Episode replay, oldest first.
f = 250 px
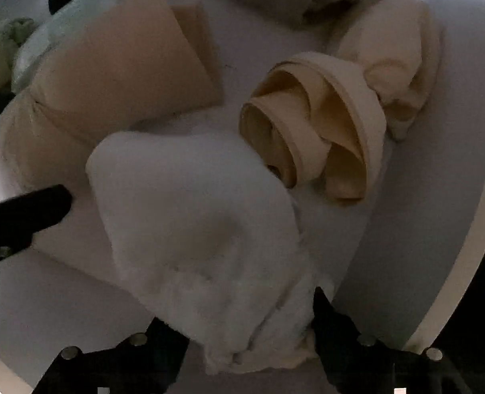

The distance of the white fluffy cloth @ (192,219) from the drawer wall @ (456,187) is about 10.4 centimeters.
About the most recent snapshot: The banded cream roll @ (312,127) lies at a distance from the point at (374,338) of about 8.2 centimeters.
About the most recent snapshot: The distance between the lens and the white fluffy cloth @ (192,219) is 7.3 centimeters.
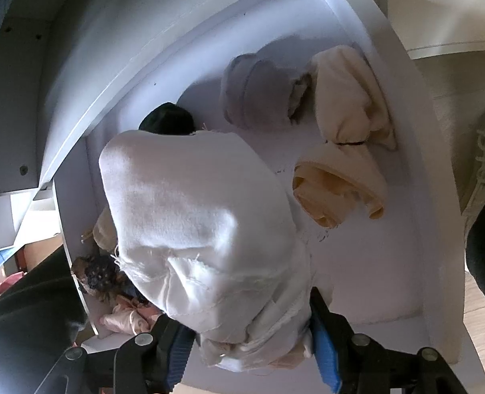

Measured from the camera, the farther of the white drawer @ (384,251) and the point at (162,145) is the white drawer @ (384,251).
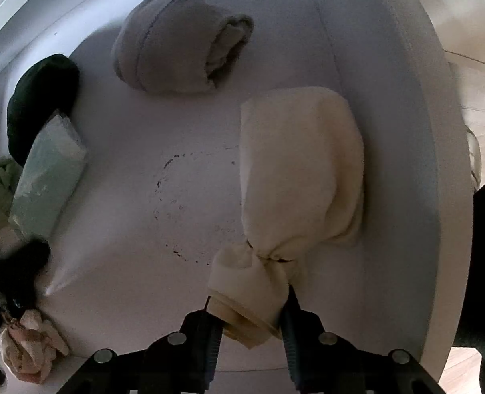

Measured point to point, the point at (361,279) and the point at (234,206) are 8.9 centimeters apart.
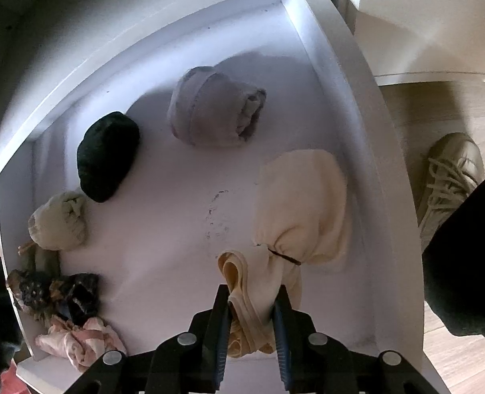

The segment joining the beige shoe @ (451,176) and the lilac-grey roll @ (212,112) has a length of 30.2 centimeters.
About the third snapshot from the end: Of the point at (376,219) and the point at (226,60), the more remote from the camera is the point at (226,60).
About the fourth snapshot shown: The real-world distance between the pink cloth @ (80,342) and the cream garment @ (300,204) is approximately 24.5 centimeters.
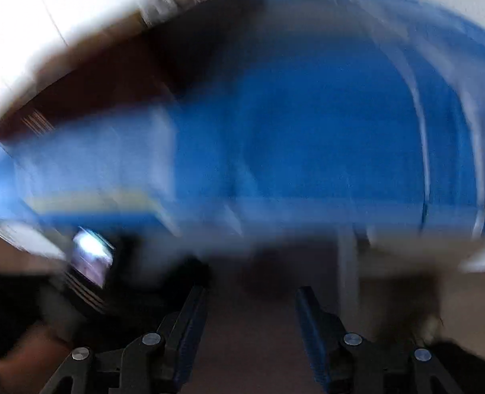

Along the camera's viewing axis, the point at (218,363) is 26.6 centimeters out.
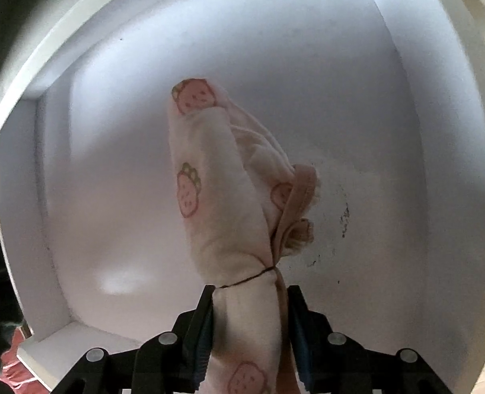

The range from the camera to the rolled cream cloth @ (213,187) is 8.5 centimeters.
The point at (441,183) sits 10.1 centimeters from the camera.
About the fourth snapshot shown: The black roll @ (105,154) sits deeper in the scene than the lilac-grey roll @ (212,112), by 2.5 centimeters.
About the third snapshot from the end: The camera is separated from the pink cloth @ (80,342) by 17.6 centimeters.
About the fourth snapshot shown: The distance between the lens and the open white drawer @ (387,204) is 9.8 centimeters.
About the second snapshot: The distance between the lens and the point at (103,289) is 27.5 centimeters.
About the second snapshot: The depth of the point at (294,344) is 8.8 centimeters.
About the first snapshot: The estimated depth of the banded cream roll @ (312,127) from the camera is 9.0 centimeters.
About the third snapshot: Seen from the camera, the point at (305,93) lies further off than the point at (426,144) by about 2.3 centimeters.
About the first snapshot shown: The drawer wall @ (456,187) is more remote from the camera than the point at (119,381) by 2.4 centimeters.
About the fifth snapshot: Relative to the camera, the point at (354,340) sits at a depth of 6.8 centimeters.
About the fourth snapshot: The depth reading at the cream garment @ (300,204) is 11.2 centimeters.
